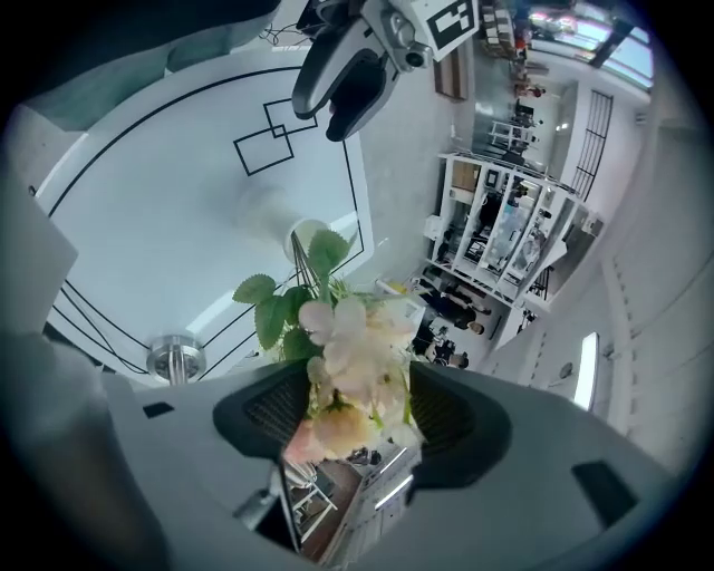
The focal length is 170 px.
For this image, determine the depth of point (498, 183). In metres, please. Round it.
1.69 metres
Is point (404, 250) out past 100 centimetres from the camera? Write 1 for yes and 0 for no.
1
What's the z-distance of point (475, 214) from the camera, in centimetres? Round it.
218 centimetres
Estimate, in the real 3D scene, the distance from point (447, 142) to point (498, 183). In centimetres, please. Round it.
96 centimetres
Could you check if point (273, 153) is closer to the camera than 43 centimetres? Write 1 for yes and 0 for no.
1
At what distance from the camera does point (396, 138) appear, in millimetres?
1366 millimetres
